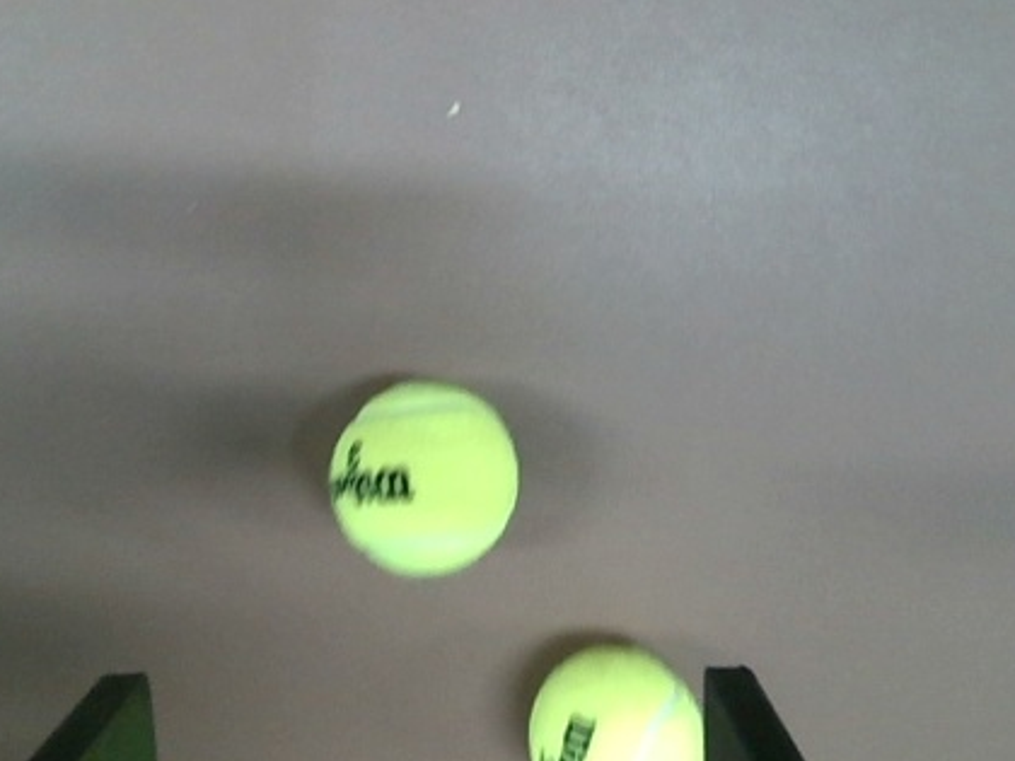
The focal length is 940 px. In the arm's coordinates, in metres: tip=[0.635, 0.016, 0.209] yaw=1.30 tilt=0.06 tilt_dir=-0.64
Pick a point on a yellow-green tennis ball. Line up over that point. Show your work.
Yellow-green tennis ball: at (424, 467)
Where the gripper would land: (463, 449)
Gap right in the image ≈ -0.013 m
Gap up in the image ≈ -0.005 m
Image right, in the arm's axes = (cos(yaw), sin(yaw)) = (cos(1.30), sin(1.30)) = (0.267, 0.964)
Image up, in the arm's axes = (-sin(yaw), cos(yaw)) = (-0.964, 0.267)
Move = gap right × image right + gap up × image up = -0.013 × (0.267, 0.964) + (-0.005) × (-0.964, 0.267) = (0.001, -0.014) m
Goal = tip + move = (0.635, 0.016) + (0.001, -0.014) = (0.636, 0.002) m
Distance to move = √(0.001² + (-0.014)²) = 0.014 m
Lined up before moving (within 0.02 m)? 0.014 < 0.02, so yes
